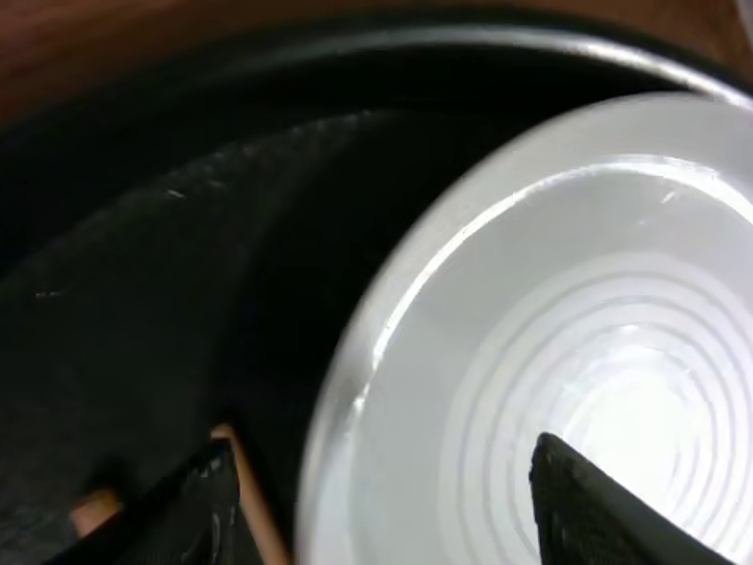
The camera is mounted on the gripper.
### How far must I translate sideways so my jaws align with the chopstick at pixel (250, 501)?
Left 3.2 centimeters

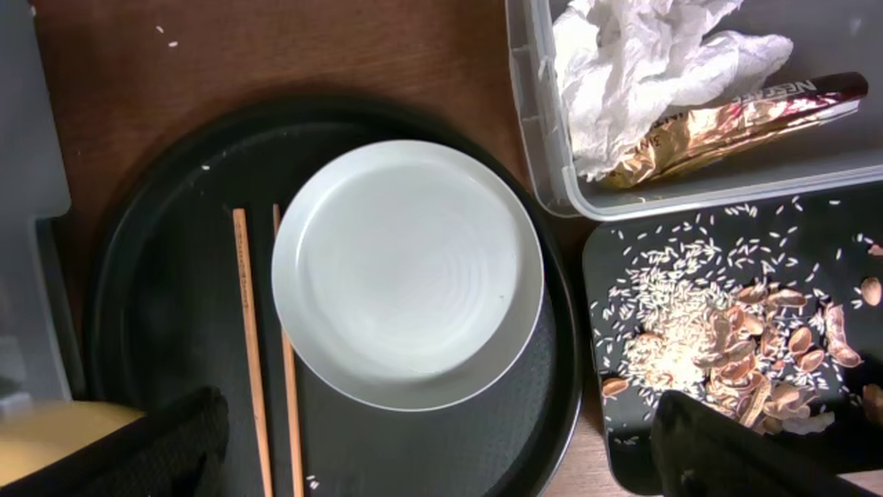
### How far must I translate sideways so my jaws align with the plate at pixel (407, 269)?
Left 2.3 centimeters

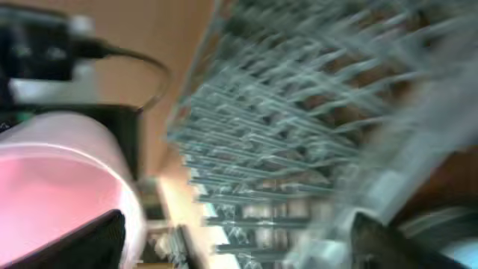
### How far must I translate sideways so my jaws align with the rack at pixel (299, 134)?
Right 9.3 centimeters

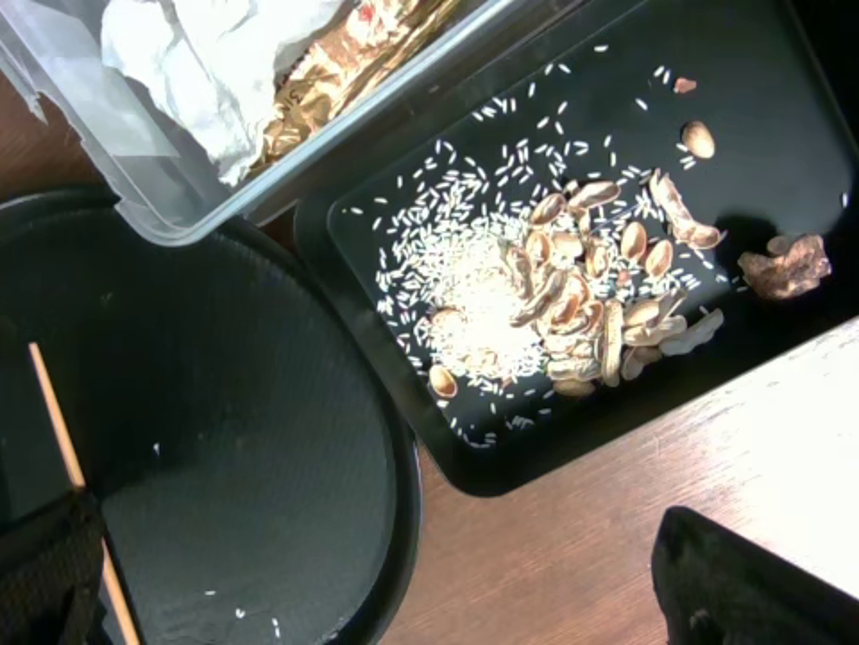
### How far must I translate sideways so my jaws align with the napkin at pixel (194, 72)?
Left 8.5 centimeters

